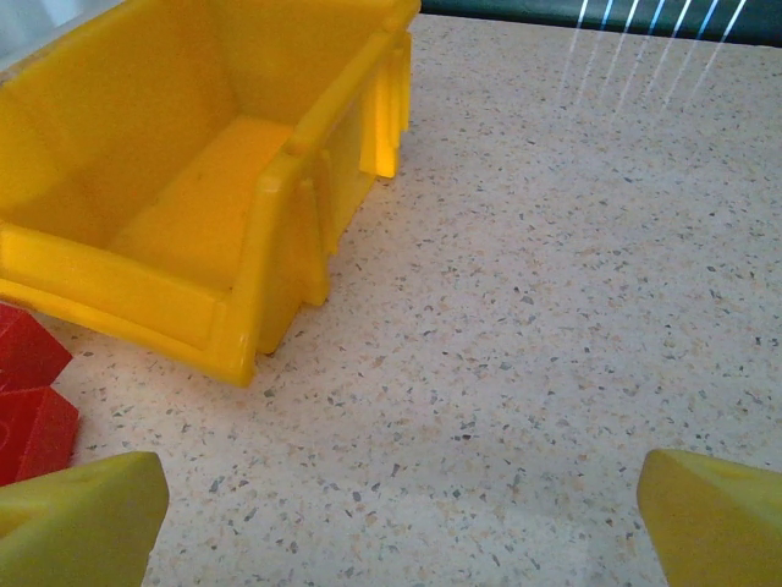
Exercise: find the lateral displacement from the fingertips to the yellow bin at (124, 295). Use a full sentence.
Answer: The side-to-side move that centers the gripper on the yellow bin at (124, 295) is 9.3cm to the left.
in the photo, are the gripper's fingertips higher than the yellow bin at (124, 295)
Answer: No.
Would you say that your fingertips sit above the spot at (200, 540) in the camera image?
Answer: Yes.
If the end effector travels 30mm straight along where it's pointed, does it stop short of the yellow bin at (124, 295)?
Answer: yes
